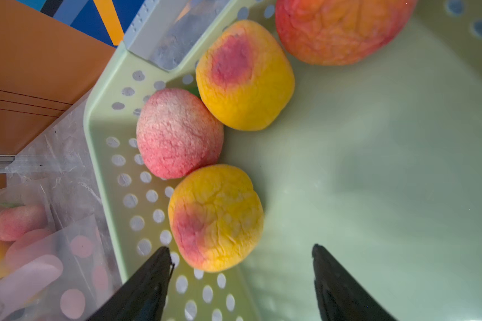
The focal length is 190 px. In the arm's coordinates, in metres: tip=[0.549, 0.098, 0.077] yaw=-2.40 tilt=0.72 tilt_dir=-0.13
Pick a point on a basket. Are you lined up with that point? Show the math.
Basket: at (379, 168)
Going straight down, the gripper lands at: (278, 225)
Error right in the picture ~ 0.065 m
Error up in the picture ~ 0.042 m
Picture right, in the arm's axes = (cos(yaw), sin(yaw)) = (cos(-2.40), sin(-2.40)) = (-0.737, -0.675)
Picture up, in the arm's axes = (-sin(yaw), cos(yaw)) = (0.675, -0.737)
Move = error right * picture right + error up * picture up = 0.065 * (-0.737, -0.675) + 0.042 * (0.675, -0.737) = (-0.020, -0.075) m
Target = tip + move = (0.549, 0.098) + (-0.020, -0.075) = (0.529, 0.023) m
Distance to move = sqrt((-0.020)**2 + (-0.075)**2) = 0.078 m
Lined up (within 0.02 m)? 0.078 >= 0.02, so no
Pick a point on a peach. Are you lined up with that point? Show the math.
Peach: at (334, 23)
Going straight down, the gripper lands at: (278, 225)
Error right in the picture ~ 0.044 m
Error up in the picture ~ 0.107 m
Picture right, in the arm's axes = (cos(yaw), sin(yaw)) = (cos(-2.40), sin(-2.40)) = (-0.737, -0.675)
Picture up, in the arm's axes = (-sin(yaw), cos(yaw)) = (0.675, -0.737)
Move = error right * picture right + error up * picture up = 0.044 * (-0.737, -0.675) + 0.107 * (0.675, -0.737) = (0.040, -0.109) m
Target = tip + move = (0.549, 0.098) + (0.040, -0.109) = (0.589, -0.011) m
Distance to move = sqrt(0.040**2 + (-0.109)**2) = 0.116 m
Lined up (within 0.02 m)? 0.116 >= 0.02, so no
